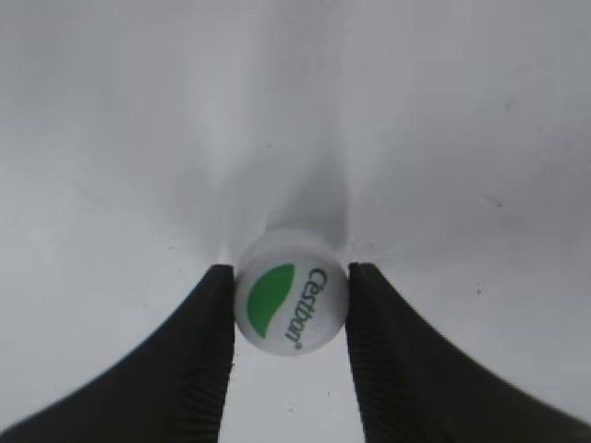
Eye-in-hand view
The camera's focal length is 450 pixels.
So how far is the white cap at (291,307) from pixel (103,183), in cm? It's about 6 centimeters.
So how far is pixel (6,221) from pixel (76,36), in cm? It's about 5 centimeters.
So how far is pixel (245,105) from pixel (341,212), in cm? It's about 4 centimeters.
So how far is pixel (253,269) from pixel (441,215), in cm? It's about 5 centimeters.
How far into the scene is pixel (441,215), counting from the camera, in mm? Depth: 120 millimeters.
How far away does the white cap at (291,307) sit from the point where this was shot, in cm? It's roughly 11 centimeters from the lens.
